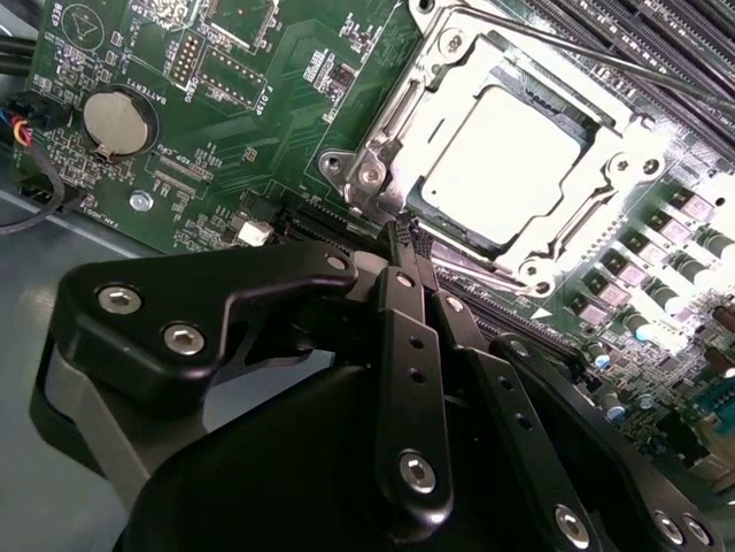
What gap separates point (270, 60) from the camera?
0.140 metres

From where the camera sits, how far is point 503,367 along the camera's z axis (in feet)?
0.334

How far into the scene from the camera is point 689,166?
0.511 feet

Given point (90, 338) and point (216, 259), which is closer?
point (90, 338)

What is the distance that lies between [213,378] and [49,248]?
0.124 metres

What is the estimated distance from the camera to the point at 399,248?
0.142 meters

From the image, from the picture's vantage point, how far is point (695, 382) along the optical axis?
0.203 m

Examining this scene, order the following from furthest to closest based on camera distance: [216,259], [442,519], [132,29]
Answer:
[132,29]
[216,259]
[442,519]

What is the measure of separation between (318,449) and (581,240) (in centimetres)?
13.5

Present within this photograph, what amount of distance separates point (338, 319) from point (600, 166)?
4.05 inches

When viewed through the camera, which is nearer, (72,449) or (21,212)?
(72,449)

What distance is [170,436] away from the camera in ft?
0.224

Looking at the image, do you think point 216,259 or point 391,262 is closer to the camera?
point 216,259

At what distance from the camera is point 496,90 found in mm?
136

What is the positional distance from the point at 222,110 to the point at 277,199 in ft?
0.109

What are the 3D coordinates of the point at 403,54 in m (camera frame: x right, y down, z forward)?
(0.012, -0.067, 0.139)

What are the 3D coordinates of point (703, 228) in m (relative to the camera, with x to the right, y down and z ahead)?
(0.125, -0.016, 0.167)

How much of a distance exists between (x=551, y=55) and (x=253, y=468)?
139 millimetres

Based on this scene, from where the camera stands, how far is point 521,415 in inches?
3.43

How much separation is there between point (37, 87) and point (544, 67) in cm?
16.0

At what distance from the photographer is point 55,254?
159 millimetres

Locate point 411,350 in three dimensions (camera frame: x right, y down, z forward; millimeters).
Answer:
(9, 16, 91)

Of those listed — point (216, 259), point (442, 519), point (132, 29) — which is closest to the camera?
point (442, 519)
